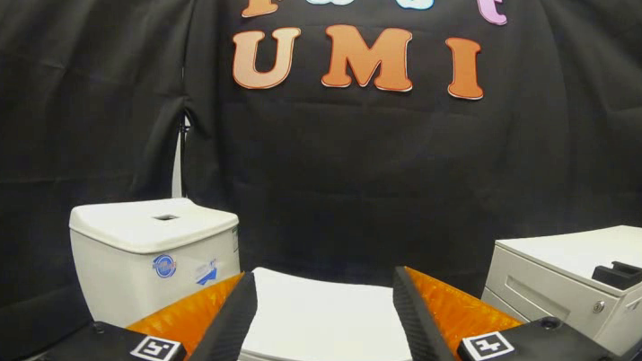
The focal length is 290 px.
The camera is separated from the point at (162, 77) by 43 in.
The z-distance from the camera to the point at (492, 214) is 43 in.
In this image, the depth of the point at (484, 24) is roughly 38 in.
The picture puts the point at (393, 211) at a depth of 45 in.
